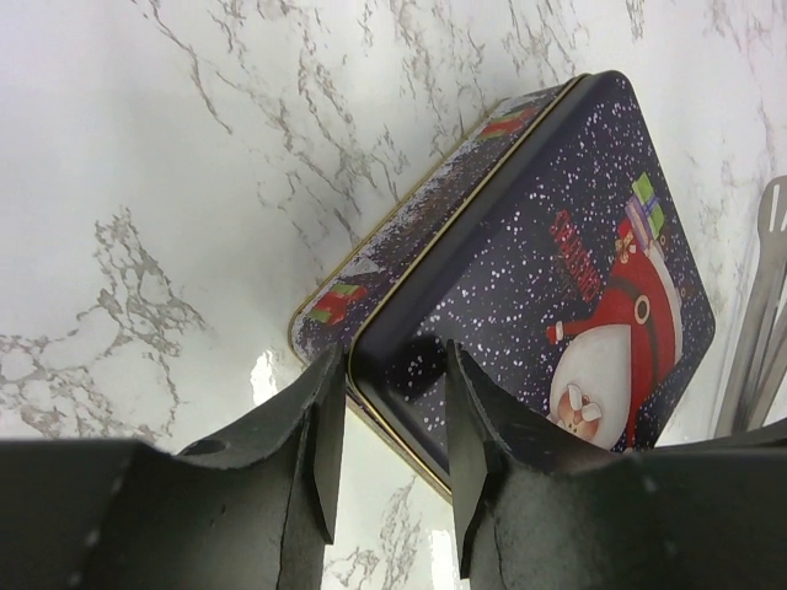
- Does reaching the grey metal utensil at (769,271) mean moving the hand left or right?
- right
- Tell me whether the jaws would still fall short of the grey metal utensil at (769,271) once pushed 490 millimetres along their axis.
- no
